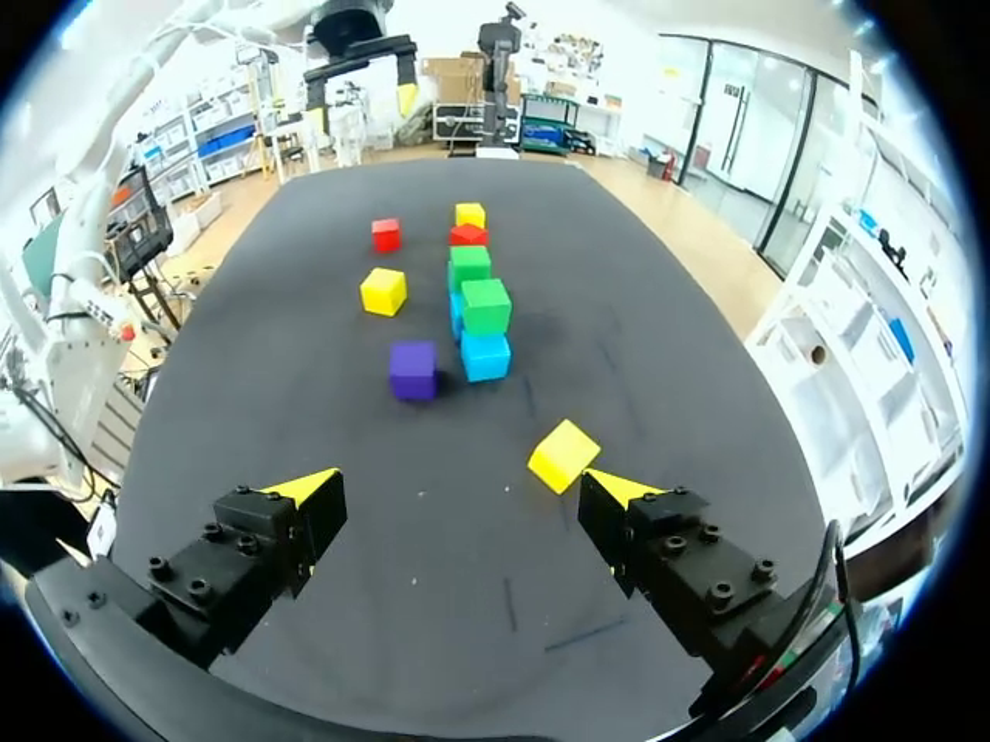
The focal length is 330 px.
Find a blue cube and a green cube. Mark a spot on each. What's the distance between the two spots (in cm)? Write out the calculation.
Blue cube: at (486, 354), depth ≈ 23.2 cm
Green cube: at (486, 297), depth ≈ 22.5 cm
Difference across the image ≈ 4.0 cm
Depth difference = 23.2 - 22.5 = 0.7 cm
Total distance = √(difference across the image² + depth difference²) = √(4.0² + 0.7²) = 4.1 cm
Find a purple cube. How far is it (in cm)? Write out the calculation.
Position in the image: (413, 359)
Edge pixels: (413, 342), (413, 399)
Size in pixels = 399 - 342 = 57 px
Actual size ≈ 4.1 cm
Depth = focal length × actual size / size in pixels = 330 × 4.1 / 57 = 23.7 cm
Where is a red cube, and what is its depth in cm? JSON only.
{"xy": [387, 231], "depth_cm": 34.5}
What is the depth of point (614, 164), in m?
3.467
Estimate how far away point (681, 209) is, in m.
2.663
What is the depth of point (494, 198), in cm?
48.1
